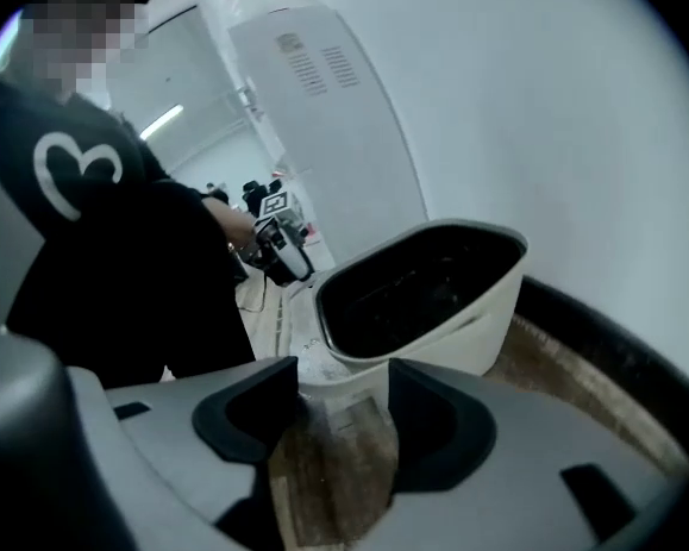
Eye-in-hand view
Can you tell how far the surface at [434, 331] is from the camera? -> 12.4cm
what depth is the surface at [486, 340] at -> 17.6cm
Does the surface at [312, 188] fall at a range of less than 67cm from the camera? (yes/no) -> yes
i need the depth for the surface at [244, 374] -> 6.3cm
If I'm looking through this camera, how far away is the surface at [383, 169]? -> 39.6cm
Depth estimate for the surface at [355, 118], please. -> 33.3cm
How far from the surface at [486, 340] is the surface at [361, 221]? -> 35.4cm
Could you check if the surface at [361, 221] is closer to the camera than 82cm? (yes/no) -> yes
